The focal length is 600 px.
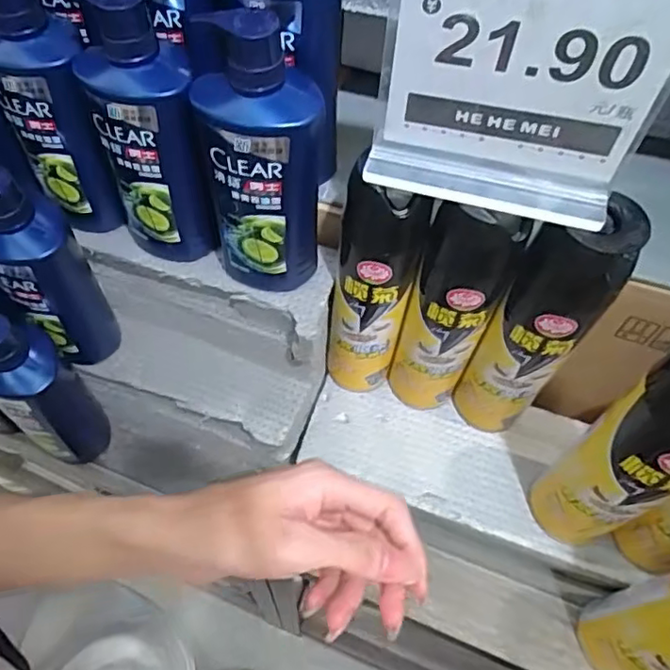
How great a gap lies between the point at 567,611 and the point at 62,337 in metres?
0.513

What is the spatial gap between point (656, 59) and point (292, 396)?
378mm

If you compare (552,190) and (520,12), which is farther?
(552,190)

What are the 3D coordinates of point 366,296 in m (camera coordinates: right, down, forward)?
(0.022, -0.034, 0.488)

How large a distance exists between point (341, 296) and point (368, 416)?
0.494 ft

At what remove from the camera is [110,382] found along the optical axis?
22.84 inches

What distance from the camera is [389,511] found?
352 mm

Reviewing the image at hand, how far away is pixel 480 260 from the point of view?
434 mm

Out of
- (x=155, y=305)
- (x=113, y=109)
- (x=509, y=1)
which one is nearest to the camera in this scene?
(x=509, y=1)

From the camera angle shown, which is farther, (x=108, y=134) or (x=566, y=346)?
(x=566, y=346)

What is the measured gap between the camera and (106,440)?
636mm

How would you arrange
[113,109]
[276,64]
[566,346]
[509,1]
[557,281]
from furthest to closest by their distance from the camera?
[566,346], [557,281], [113,109], [276,64], [509,1]

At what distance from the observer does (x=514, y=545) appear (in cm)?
57.4

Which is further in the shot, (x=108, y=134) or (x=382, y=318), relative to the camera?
(x=382, y=318)

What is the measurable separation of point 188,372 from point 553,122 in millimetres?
387

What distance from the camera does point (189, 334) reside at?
58.6cm

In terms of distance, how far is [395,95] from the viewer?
363mm

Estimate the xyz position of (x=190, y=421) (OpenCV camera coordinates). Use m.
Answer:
(-0.149, 0.084, 0.601)

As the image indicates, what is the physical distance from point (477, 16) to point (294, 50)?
0.132 m

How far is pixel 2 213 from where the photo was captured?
0.405m

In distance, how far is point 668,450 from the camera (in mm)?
403

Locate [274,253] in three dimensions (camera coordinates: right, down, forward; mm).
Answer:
(-49, -65, 457)

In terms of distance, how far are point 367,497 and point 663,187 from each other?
348 mm
